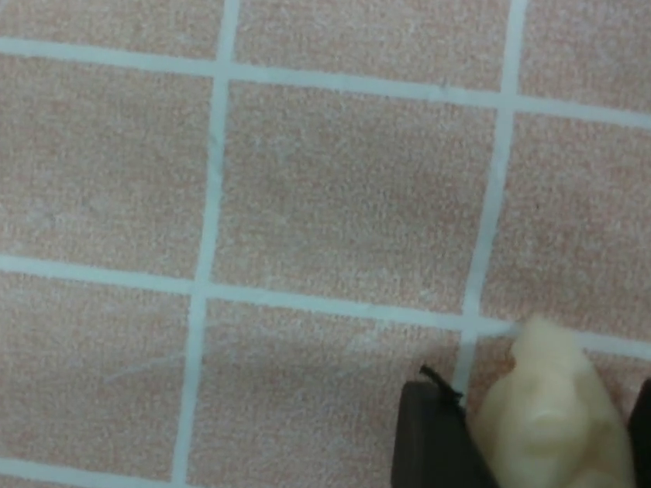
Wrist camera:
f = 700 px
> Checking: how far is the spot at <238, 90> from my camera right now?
~121 millimetres
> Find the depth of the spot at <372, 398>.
~125 millimetres
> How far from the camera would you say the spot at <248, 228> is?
~123 millimetres
